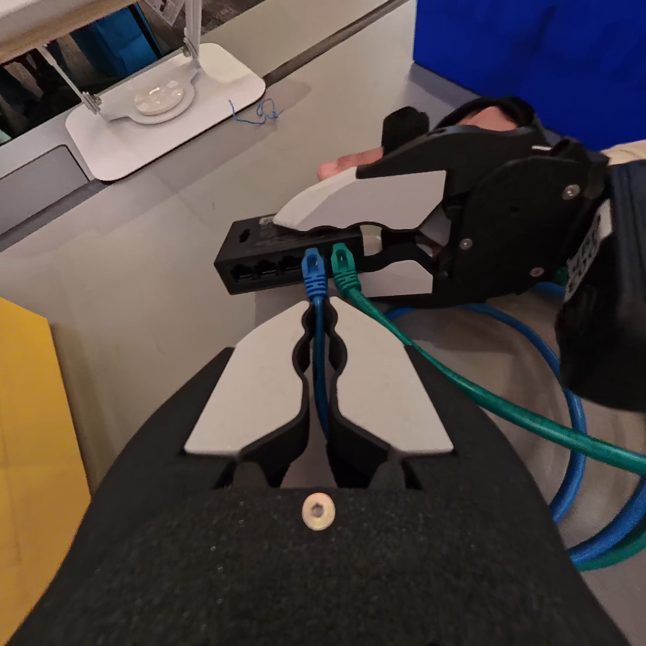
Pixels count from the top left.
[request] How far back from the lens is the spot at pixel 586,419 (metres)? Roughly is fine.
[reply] About 0.17 metres.
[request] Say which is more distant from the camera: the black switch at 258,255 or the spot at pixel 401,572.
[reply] The black switch at 258,255.
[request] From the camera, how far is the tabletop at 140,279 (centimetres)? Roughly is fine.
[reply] About 25 centimetres.
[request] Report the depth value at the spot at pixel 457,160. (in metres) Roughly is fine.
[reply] About 0.12 metres.
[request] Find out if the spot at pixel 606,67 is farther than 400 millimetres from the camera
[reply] No.
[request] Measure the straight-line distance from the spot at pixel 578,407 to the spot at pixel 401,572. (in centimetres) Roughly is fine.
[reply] About 18 centimetres.
